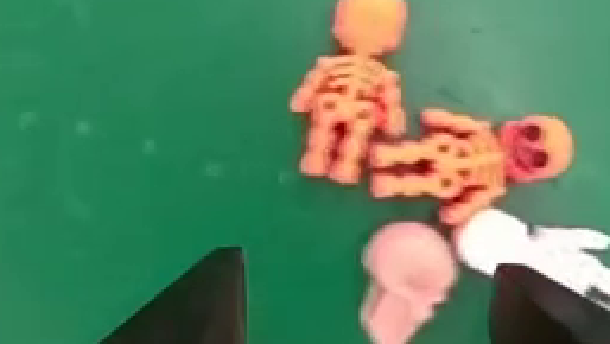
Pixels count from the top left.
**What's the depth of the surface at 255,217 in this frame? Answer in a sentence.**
I'd say 14.8 cm.

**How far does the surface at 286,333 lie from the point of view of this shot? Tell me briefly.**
Roughly 14.9 cm.

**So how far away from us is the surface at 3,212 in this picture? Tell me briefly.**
Looks like 15.0 cm.

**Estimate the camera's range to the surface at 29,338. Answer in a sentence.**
It's roughly 15.0 cm from the lens.

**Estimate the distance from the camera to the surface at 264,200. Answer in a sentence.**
I'd estimate 14.8 cm.

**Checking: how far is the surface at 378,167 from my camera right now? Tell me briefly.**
14.3 cm from the camera.

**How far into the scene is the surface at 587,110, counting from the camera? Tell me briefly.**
Looks like 14.5 cm.

